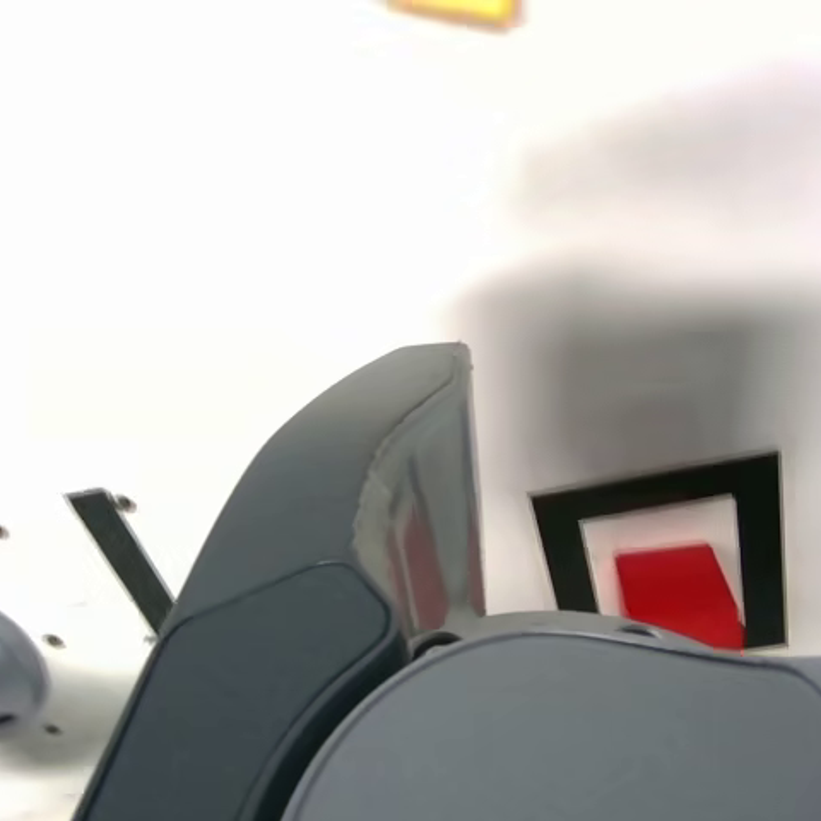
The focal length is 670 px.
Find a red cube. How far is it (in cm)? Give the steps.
Pixel: (679, 590)
Edge pixels: (620, 605), (733, 594)
Span in the image = √((733 − 620)² + (605 − 594)²) = 114 px
Real span ≈ 4.1 cm
Distance from the camera = focal length × real span / span in the image = 670 × 4.1 / 114 = 24.1 cm
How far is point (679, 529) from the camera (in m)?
0.27
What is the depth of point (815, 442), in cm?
25.0
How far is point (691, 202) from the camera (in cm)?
21.2
